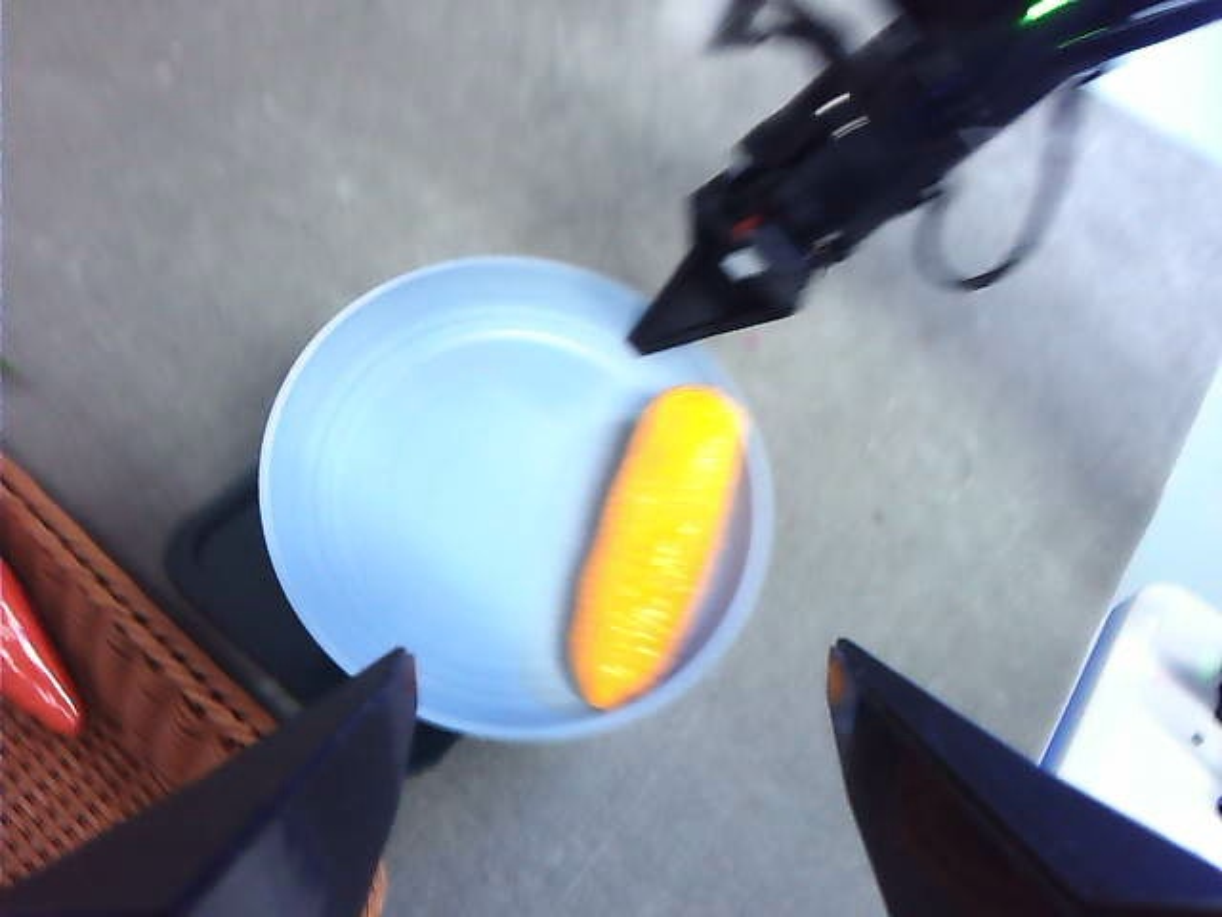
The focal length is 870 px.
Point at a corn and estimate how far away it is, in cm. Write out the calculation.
Position in the image: (659, 543)
Endpoints: (596, 528), (720, 572)
Size in pixels = √((720 − 596)² + (572 − 528)²) = 132 px
Physical size ≈ 5.9 cm
Depth = focal length × physical size / size in pixels = 870 × 5.9 / 132 = 38.9 cm
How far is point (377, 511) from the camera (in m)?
0.386
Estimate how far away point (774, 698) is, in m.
0.433
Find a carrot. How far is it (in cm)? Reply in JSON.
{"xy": [29, 652], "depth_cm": 34.4}
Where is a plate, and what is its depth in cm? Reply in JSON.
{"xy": [440, 480], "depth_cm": 39.5}
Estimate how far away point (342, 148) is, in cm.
58.3
